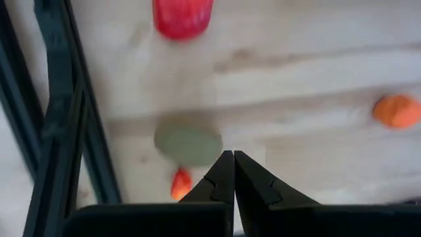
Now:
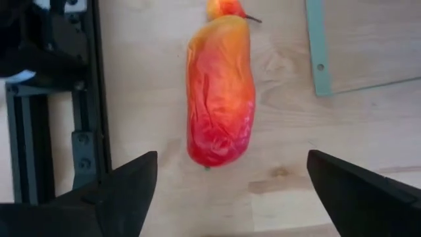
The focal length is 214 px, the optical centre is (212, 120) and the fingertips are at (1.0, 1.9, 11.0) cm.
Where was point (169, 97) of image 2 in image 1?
out of view
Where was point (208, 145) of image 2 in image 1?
[174, 20]
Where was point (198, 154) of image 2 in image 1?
[165, 29]
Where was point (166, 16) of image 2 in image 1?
out of view
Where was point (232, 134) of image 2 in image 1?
[195, 9]
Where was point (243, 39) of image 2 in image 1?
out of view
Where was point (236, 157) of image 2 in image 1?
[200, 32]
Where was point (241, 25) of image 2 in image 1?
out of view
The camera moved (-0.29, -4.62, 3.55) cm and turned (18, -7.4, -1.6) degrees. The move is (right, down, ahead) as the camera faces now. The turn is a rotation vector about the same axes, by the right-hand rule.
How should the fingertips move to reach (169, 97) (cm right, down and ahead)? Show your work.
Match in image 1: out of view, so can't triangulate
Estimated depth ≈ 20.5 cm
Right of the camera = (x - centre x) × depth / focal length = (169 - 212) × 20.5 / 214 = -4.1 cm
Down from the camera = (y - centre y) × depth / focal length = (97 - 120) × 20.5 / 214 = -2.2 cm
From the fingertips = (right, down, depth) - fingertips = (-4.1, -2.2, 20.5) - (1.0, 1.9, 11.0) = (-5.1, -4.1, 9.5) cm
Between the fingers? no
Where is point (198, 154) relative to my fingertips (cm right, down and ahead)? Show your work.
Match in image 1: (165, 29)
Lens distortion: small
Corrected for the turn = (165, 29) rotated by (-18, 7.4, 1.6) degrees = (197, 101)
Shift in y = 101 - 154 = -53 px
Pixels from centre = 101 - 120 = -19 px
Depth = (focal length × move down - pixels from centre × move ahead) / shift = (214 × (-4.62) - (-19) × 3.55) / (-53) = (-988.68 - (-67.45)) / (-53) = -921.23 / (-53) = 17.4 cm
Right of the camera = (x - centre x) × depth / focal length = (198 - 212) × 17.4 / 214 = -1.1 cm
Down from the camera = (y - centre y) × depth / focal length = (154 - 120) × 17.4 / 214 = 2.8 cm
From the fingertips = (right, down, depth) - fingertips = (-1.1, 2.8, 17.4) - (1.0, 1.9, 11.0) = (-2.1, 0.9, 6.4) cm
Between the fingers? no
